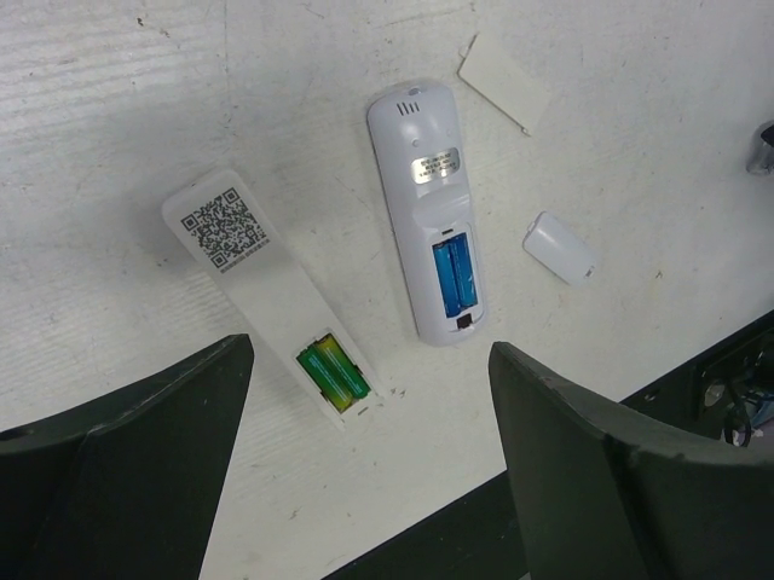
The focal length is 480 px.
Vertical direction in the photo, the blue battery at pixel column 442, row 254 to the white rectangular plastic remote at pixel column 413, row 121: up.
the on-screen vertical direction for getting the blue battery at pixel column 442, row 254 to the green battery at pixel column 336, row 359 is down
